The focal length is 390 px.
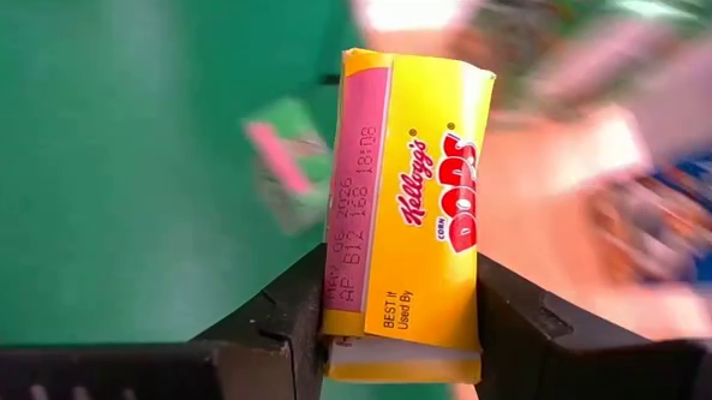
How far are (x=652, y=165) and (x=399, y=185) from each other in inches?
8.38

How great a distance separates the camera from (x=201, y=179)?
14.06 inches

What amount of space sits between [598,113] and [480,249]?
0.126 metres

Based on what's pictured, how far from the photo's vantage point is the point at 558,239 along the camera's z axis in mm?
254

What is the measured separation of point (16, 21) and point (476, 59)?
405mm

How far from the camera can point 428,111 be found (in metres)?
0.085

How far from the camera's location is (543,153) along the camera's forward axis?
0.877 ft

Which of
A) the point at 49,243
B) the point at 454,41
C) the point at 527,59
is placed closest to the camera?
the point at 527,59

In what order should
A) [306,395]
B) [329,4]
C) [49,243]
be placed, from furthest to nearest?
1. [329,4]
2. [49,243]
3. [306,395]

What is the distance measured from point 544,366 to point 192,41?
0.420 meters

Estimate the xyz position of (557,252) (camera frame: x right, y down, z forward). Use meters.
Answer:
(0.132, 0.034, 0.251)

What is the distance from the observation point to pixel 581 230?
0.259 m

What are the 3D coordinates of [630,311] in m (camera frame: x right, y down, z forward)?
(0.182, 0.074, 0.253)

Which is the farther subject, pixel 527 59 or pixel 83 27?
pixel 83 27

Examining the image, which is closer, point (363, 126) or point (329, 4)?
point (363, 126)

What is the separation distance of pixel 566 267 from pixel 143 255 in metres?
0.327

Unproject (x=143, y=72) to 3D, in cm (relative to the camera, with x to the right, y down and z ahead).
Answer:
(-20.0, -12.0, 36.8)

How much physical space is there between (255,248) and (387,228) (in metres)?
0.294

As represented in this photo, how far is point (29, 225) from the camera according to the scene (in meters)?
0.319

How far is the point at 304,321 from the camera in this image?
68 millimetres

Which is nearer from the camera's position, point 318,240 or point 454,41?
point 454,41

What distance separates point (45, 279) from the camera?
1.026 ft

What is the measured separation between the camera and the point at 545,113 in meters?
0.237
